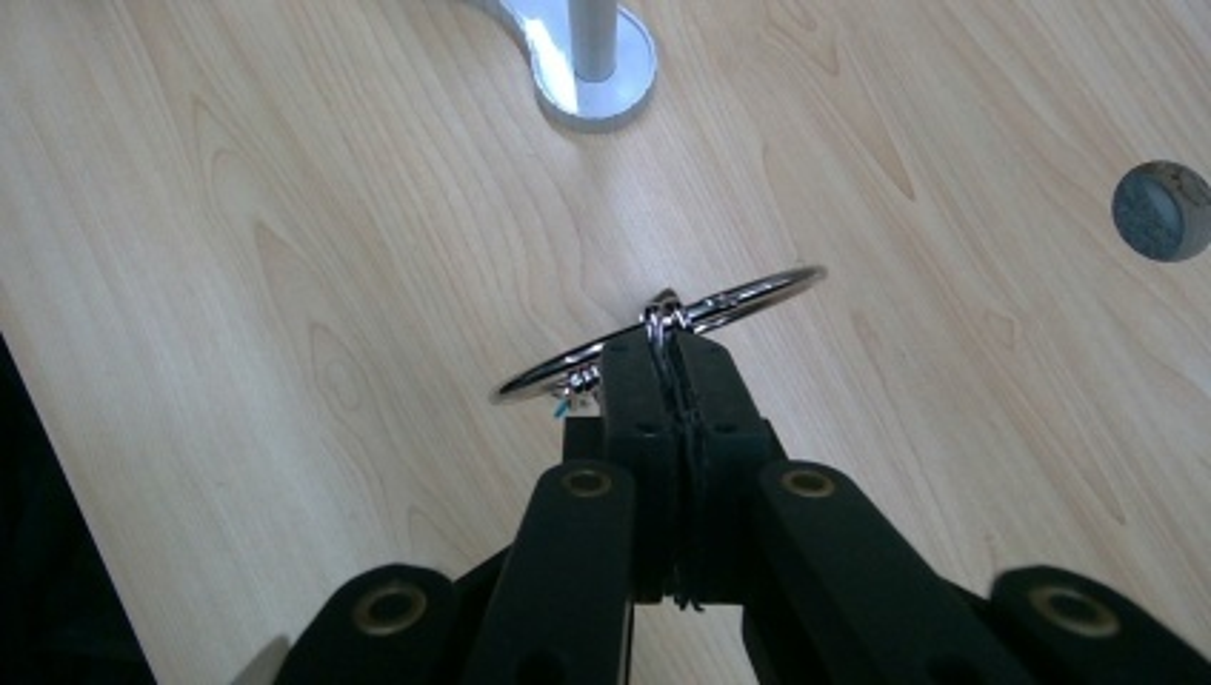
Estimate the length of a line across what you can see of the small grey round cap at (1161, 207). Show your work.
Actual size ≈ 4.9 cm
Edges: (1161, 161), (1161, 261)
Apparent size = 261 - 161 = 100 px
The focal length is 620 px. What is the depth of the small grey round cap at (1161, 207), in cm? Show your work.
Distance from the camera = focal length × actual size / apparent size = 620 × 4.9 / 100 = 30.4 cm
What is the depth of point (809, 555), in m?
0.059
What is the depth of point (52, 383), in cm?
28.2
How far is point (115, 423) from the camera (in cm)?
28.0
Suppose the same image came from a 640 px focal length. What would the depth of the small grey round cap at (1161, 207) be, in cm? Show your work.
Distance from the camera = focal length × actual size / apparent size = 640 × 4.9 / 100 = 31.4 cm
